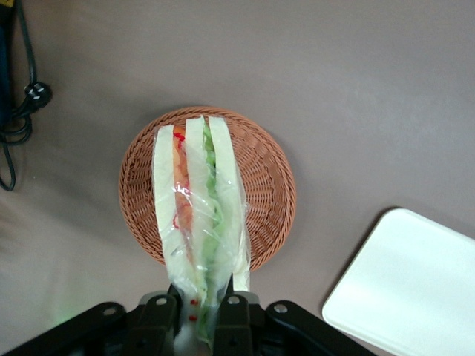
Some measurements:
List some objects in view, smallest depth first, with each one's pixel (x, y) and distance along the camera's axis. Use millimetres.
- brown wicker basket: [268, 179]; 490 mm
- white plastic tray: [410, 289]; 524 mm

